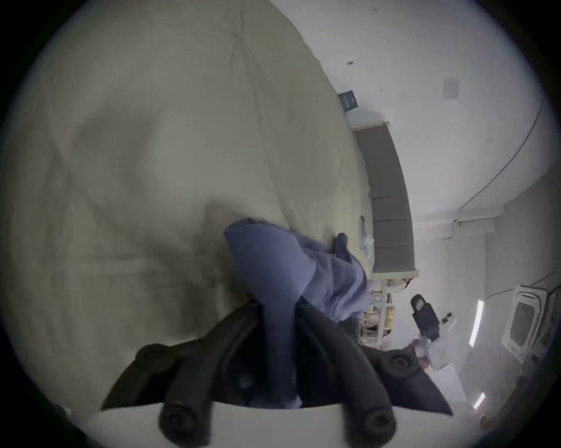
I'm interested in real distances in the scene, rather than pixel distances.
As the crow flies, point <370, 111> to point <350, 240> is 1187 millimetres.
Point <378, 161> appears at a camera distance of 986 millimetres.
Going straight from point <371, 154> to point <329, 107> covers 766 millimetres.
From the viewpoint of this photo, point <370, 111> is 986 millimetres away.
